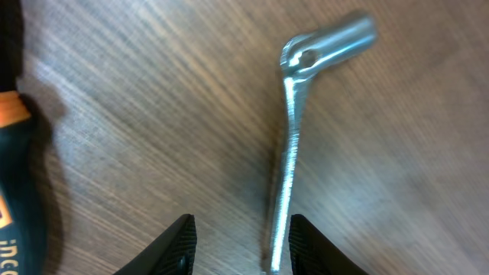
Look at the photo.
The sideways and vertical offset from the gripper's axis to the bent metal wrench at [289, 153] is 2 centimeters right and 1 centimeter up.
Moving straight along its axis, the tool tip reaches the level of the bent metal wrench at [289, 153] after 3 centimeters.
